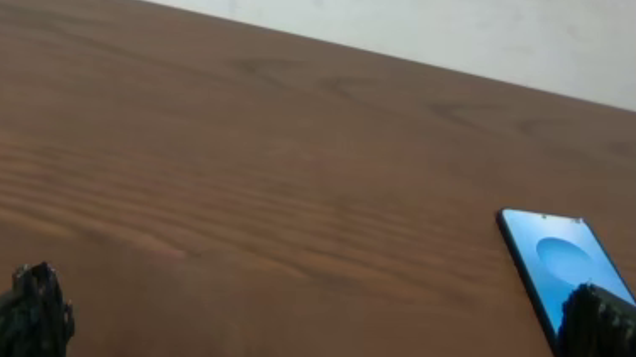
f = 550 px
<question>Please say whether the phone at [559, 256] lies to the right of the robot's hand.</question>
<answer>yes</answer>
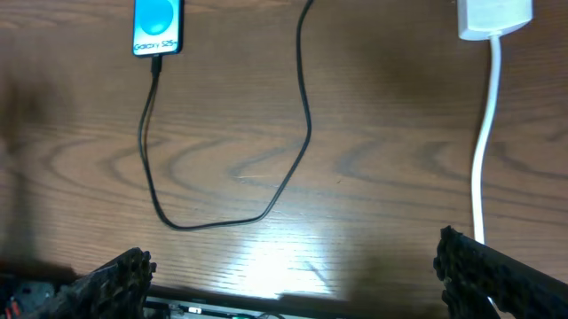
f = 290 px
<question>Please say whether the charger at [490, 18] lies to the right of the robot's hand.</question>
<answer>yes</answer>
